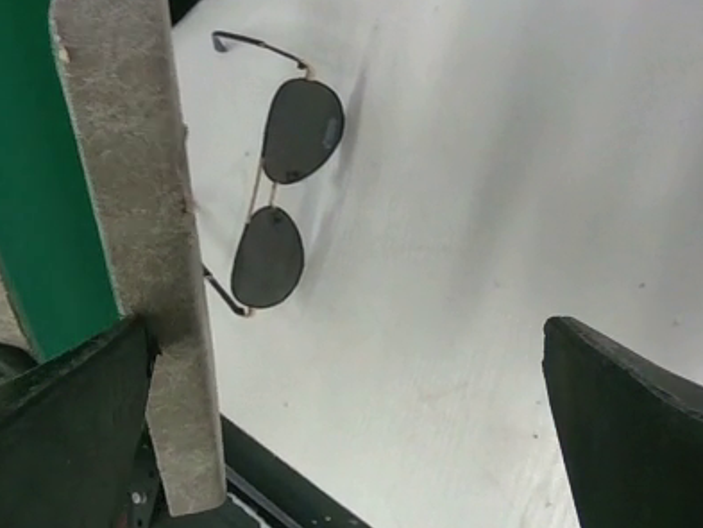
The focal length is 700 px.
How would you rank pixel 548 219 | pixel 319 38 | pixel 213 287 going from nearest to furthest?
pixel 548 219, pixel 319 38, pixel 213 287

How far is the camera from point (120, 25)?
105mm

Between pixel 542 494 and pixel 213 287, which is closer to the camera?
pixel 542 494

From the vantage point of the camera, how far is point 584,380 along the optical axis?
12.6 centimetres

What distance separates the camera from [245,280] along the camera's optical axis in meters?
0.405

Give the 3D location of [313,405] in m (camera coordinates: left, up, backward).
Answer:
(0.023, -0.084, -0.421)

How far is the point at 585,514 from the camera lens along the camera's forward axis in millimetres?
124

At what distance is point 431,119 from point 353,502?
21.7 cm

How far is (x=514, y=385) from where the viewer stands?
33.2 centimetres

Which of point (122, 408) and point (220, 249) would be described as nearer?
point (122, 408)

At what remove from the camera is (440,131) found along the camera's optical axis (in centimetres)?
36.9

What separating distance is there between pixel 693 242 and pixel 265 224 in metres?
0.222

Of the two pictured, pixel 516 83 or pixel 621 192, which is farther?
pixel 516 83

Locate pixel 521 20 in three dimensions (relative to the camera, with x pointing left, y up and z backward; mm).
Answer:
(-84, 120, -340)

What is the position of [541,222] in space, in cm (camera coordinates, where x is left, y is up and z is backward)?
(-8.9, 1.9, -32.7)

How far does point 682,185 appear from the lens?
0.285 m

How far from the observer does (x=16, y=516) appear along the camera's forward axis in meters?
0.090

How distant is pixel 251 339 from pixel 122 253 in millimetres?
336

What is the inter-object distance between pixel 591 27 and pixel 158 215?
25.8cm

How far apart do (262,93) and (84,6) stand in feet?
1.231

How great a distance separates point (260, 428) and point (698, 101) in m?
0.315

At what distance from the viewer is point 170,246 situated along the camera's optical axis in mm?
131

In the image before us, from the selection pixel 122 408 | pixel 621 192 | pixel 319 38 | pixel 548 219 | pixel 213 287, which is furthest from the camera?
pixel 213 287
